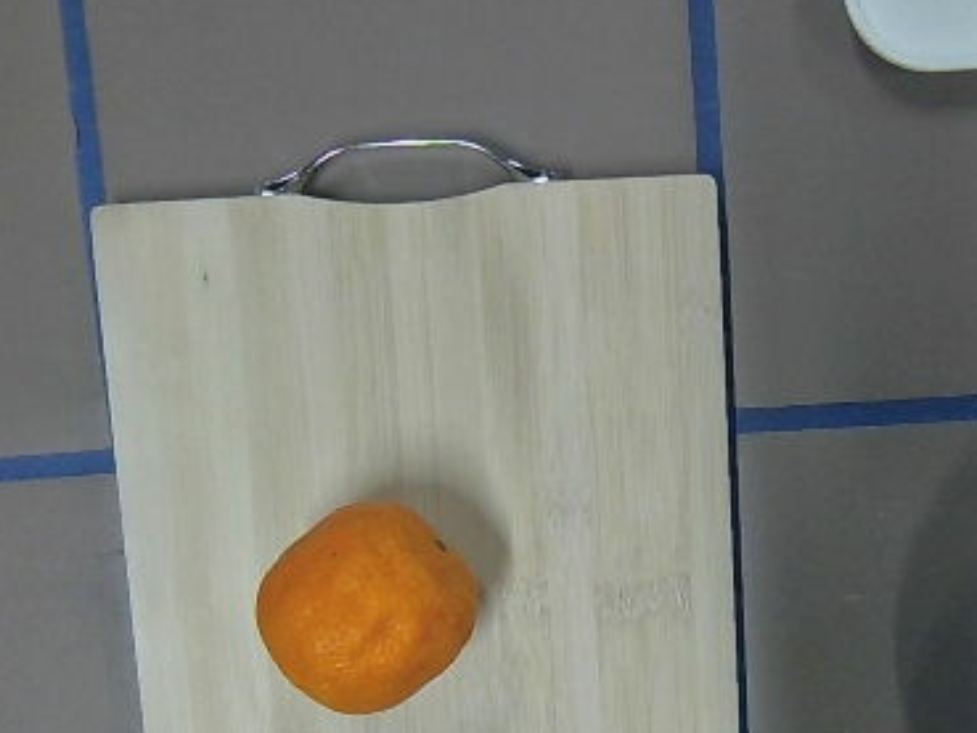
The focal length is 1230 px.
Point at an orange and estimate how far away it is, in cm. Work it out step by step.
Pixel: (369, 602)
Endpoints: (292, 678), (439, 540)
Span in pixels = √((439 - 292)² + (678 - 540)²) = 202 px
True span ≈ 6.9 cm
Distance = focal length × true span / span in pixels = 1230 × 6.9 / 202 = 42.0 cm
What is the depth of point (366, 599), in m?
0.416
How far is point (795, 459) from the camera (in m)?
0.489
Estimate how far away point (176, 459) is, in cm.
47.7
